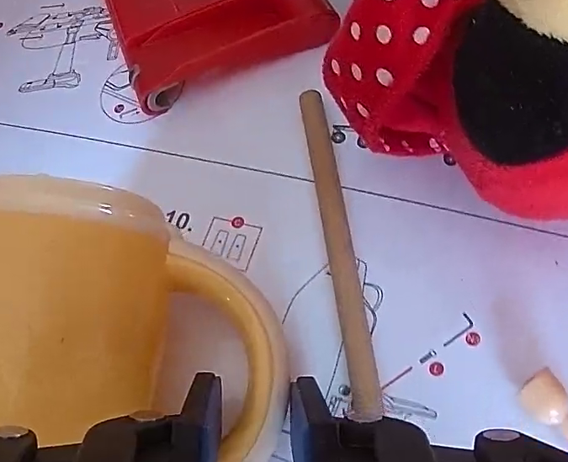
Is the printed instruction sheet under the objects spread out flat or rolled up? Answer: The sheet is spread out flat.
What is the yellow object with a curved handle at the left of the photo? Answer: A mug
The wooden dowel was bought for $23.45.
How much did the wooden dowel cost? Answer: $23.45
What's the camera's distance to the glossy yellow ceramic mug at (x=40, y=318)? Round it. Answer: 12cm
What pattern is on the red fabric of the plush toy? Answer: It has white polka dots.
